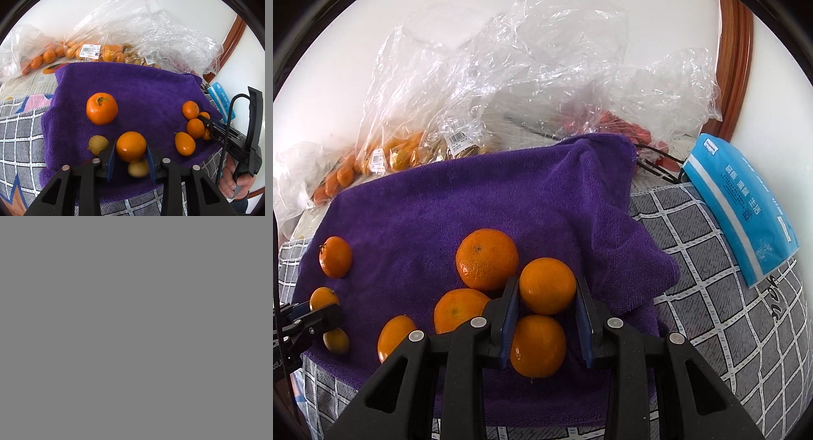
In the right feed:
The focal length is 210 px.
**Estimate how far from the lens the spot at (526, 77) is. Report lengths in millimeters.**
164 millimetres

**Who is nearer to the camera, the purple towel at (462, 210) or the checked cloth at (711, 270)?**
The checked cloth

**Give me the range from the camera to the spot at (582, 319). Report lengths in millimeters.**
85 millimetres

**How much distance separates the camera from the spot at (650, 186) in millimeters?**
196 millimetres

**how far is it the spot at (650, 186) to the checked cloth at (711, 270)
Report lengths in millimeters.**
107 millimetres

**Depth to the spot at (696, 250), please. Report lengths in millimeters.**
146 millimetres

